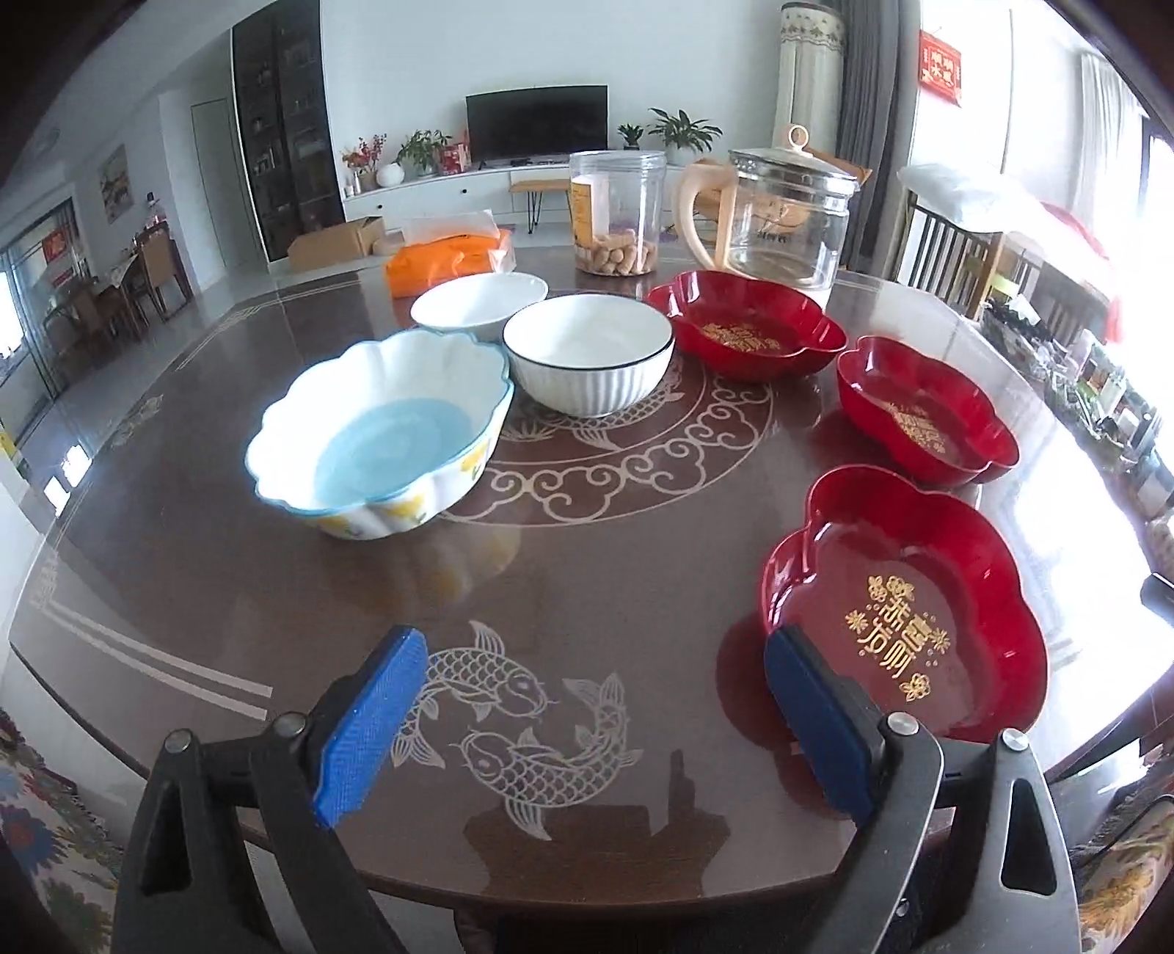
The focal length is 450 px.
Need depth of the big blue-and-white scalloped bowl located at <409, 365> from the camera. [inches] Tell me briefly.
About 12.1 in from the camera.
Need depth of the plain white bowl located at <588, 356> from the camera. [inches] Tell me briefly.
About 12.5 in from the camera.
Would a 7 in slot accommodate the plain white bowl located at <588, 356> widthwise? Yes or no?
Yes.
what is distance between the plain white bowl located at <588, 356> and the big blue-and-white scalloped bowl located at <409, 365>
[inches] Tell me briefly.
Roughly 5.3 in.
